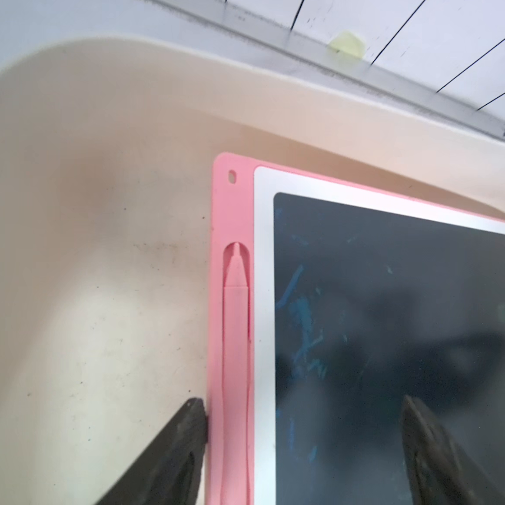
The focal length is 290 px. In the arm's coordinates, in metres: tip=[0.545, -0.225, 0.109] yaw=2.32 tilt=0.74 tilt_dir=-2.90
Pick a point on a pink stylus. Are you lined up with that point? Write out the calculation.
Pink stylus: pixel (237, 309)
Spot straight below the gripper: (276, 393)
Gap right in the picture ≈ -0.017 m
Gap up in the picture ≈ 0.031 m
Picture right, in the arm's axes = (cos(yaw), sin(yaw)) = (cos(2.32), sin(2.32)) = (-0.681, 0.732)
Picture up, in the arm's axes = (-sin(yaw), cos(yaw)) = (-0.732, -0.681)
Move = gap right × picture right + gap up × picture up = -0.017 × (-0.681, 0.732) + 0.031 × (-0.732, -0.681) = (-0.011, -0.034) m
New position = tip + move = (0.545, -0.225) + (-0.011, -0.034) = (0.534, -0.259) m
Length of the move = √((-0.011)² + (-0.034)²) = 0.036 m
Lined up (within 0.02 m)? 0.036 ≥ 0.02, so no
